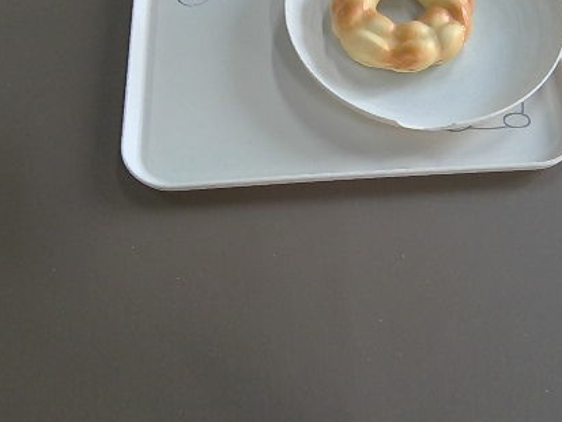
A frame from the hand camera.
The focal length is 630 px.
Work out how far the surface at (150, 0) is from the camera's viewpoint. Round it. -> Approx. 0.48 m.
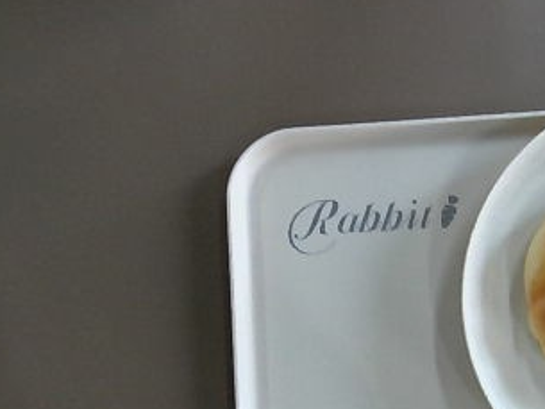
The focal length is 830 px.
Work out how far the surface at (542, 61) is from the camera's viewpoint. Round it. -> Approx. 0.43 m.
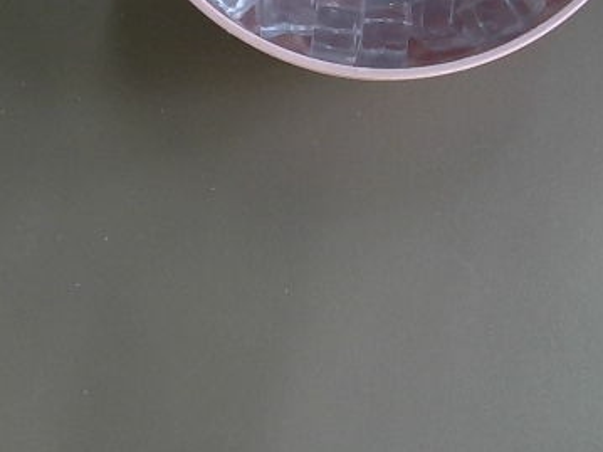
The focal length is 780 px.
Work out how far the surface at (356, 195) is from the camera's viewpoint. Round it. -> Approx. 0.36 m.
